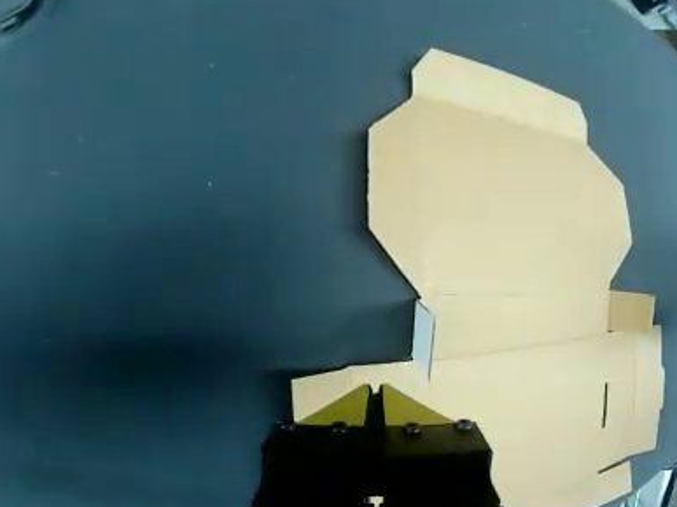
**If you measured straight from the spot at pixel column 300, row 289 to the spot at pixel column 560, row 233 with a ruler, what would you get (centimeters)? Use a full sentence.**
The spot at pixel column 560, row 233 lies at a distance from the spot at pixel column 300, row 289 of about 20.9 centimeters.

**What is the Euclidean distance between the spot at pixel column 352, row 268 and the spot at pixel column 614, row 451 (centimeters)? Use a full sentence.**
The actual distance between the spot at pixel column 352, row 268 and the spot at pixel column 614, row 451 is close to 32.4 centimeters.

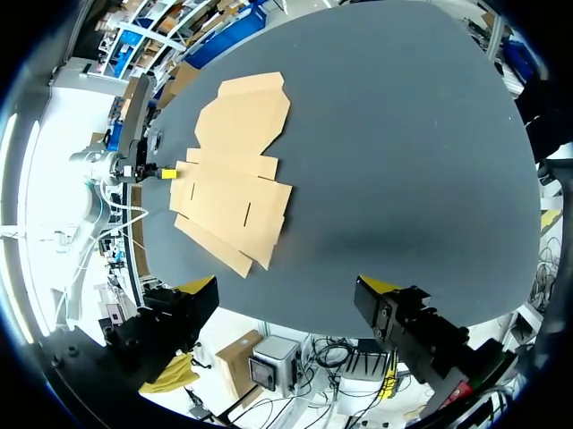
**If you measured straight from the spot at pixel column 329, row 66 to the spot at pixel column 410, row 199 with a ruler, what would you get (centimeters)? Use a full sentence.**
The spot at pixel column 410, row 199 lies at a distance from the spot at pixel column 329, row 66 of about 26.3 centimeters.

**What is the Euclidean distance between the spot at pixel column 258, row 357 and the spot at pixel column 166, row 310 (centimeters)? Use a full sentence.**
The actual distance between the spot at pixel column 258, row 357 and the spot at pixel column 166, row 310 is close to 118.4 centimeters.

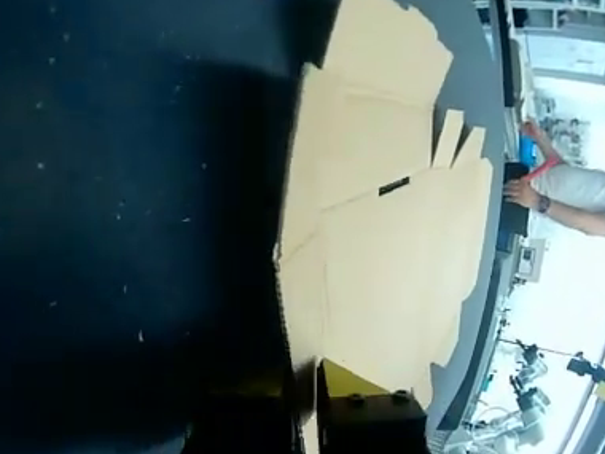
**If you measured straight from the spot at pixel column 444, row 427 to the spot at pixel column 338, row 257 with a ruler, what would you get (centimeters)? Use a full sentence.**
The spot at pixel column 338, row 257 lies at a distance from the spot at pixel column 444, row 427 of about 140.6 centimeters.

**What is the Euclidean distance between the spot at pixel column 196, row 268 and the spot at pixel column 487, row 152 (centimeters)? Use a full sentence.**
The actual distance between the spot at pixel column 196, row 268 and the spot at pixel column 487, row 152 is close to 49.2 centimeters.

